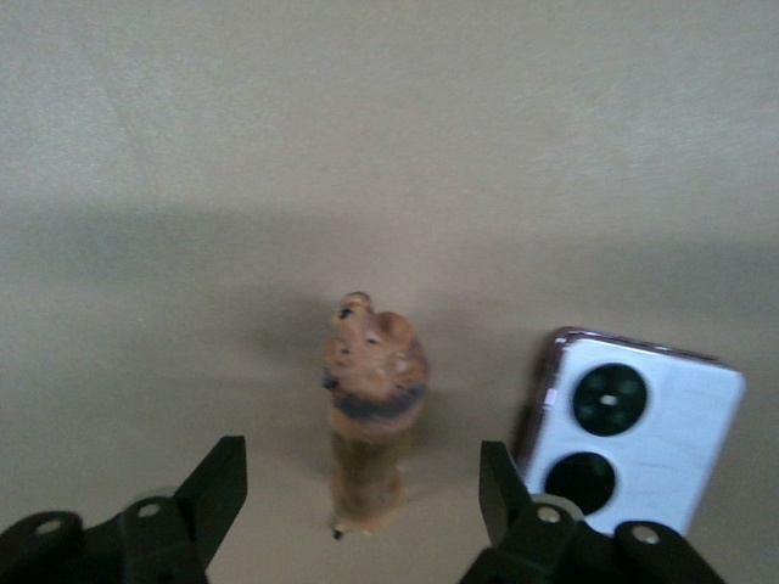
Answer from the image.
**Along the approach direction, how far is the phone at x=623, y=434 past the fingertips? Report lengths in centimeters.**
2.7 cm

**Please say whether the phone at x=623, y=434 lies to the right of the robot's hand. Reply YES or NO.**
YES

